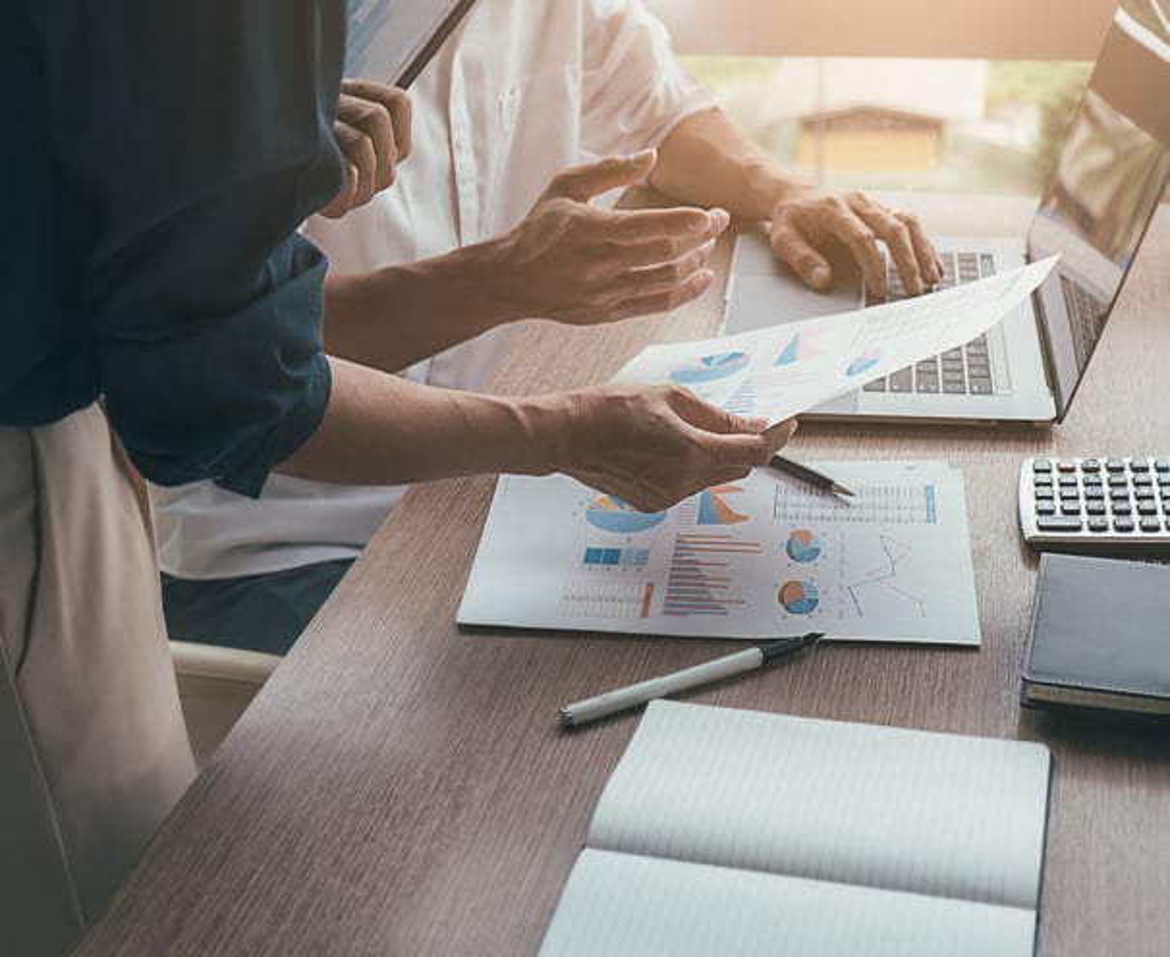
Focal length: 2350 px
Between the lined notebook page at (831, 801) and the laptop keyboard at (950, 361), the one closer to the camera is the lined notebook page.
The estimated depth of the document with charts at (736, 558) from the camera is 1.4 m.
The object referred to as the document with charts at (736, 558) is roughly 0.3 m long.
